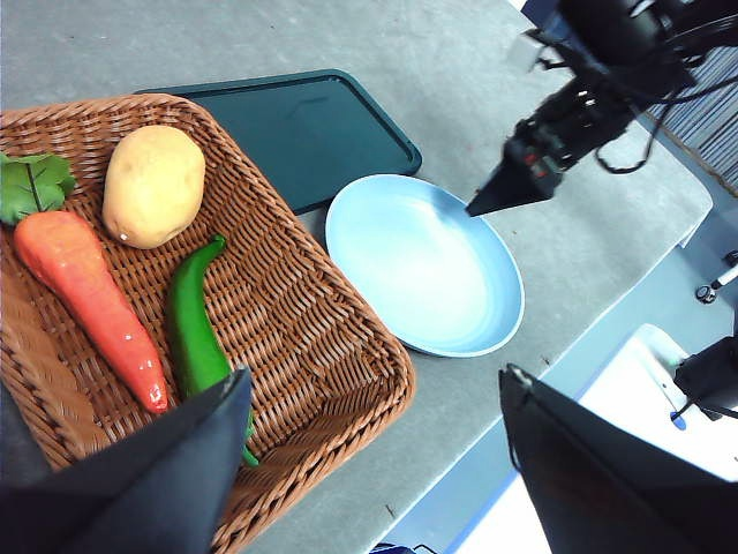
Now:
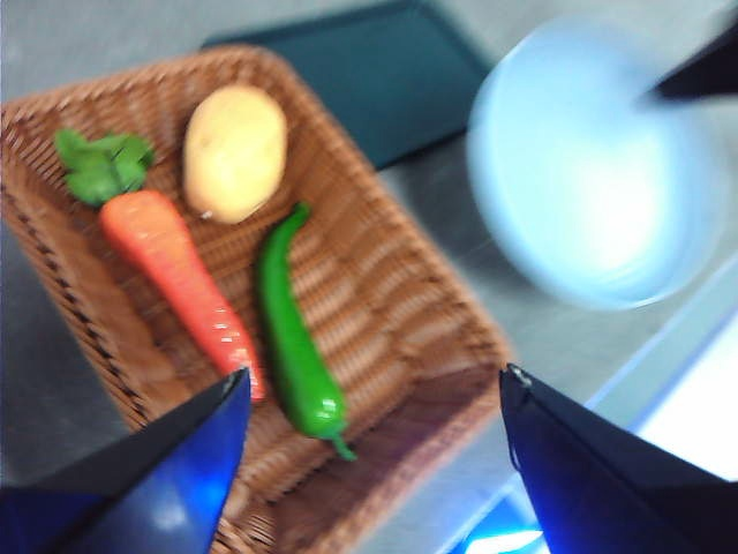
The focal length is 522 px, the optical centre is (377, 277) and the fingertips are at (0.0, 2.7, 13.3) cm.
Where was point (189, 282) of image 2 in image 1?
[101, 295]
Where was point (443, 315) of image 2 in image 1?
[350, 333]
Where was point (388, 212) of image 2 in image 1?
[299, 241]
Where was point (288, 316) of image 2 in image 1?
[200, 335]
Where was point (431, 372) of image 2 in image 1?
[339, 389]
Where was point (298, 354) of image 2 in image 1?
[208, 371]
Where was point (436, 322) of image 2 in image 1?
[344, 341]
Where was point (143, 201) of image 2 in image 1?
[60, 219]
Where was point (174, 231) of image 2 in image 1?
[89, 248]
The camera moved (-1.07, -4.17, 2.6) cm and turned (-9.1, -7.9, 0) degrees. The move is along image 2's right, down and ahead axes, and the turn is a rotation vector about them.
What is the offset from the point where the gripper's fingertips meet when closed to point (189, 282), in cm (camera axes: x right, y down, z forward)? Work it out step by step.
Same point in image 1: (101, 295)
Lens distortion: small
With the camera's turn undone = (101, 295) rotated by (9.1, 7.9, 0) degrees = (186, 213)
Disparity in y = 213 - 282 = -69 px
Pixels from centre = 213 - 277 = -64 px
Depth = (focal length * move down - pixels from centre * move ahead) / disparity = (522 * (-4.17) - (-64) * 2.6) / (-69) = (-2176.74 - (-166.4)) / (-69) = -2010.34 / (-69) = 29.1 cm
Right of the camera = (x - centre x) * depth / focal length = (189 - 377) * 29.1 / 522 = -10.5 cm
Down from the camera = (y - centre y) * depth / focal length = (282 - 277) * 29.1 / 522 = 0.3 cm
From the fingertips = (right, down, depth) - fingertips = (-10.5, 0.3, 29.1) - (0.0, 2.7, 13.3) = (-10.5, -2.4, 15.8) cm
Between the fingers? no
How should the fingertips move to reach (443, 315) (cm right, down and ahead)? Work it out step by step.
Same point in image 1: (350, 333)
Lens distortion: small
With the camera's turn undone = (350, 333) rotated by (9.1, 7.9, 0) degrees = (422, 250)
Disparity in y = 250 - 315 = -65 px
Pixels from centre = 250 - 277 = -27 px
Depth = (focal length * move down - pixels from centre * move ahead) / disparity = (522 * (-4.17) - (-27) * 2.6) / (-65) = (-2176.74 - (-70.2)) / (-65) = -2106.54 / (-65) = 32.4 cm
Right of the camera = (x - centre x) * depth / focal length = (443 - 377) * 32.4 / 522 = 4.1 cm
Down from the camera = (y - centre y) * depth / focal length = (315 - 277) * 32.4 / 522 = 2.4 cm
From the fingertips = (right, down, depth) - fingertips = (4.1, 2.4, 32.4) - (0.0, 2.7, 13.3) = (4.1, -0.3, 19.1) cm
Between the fingers? no
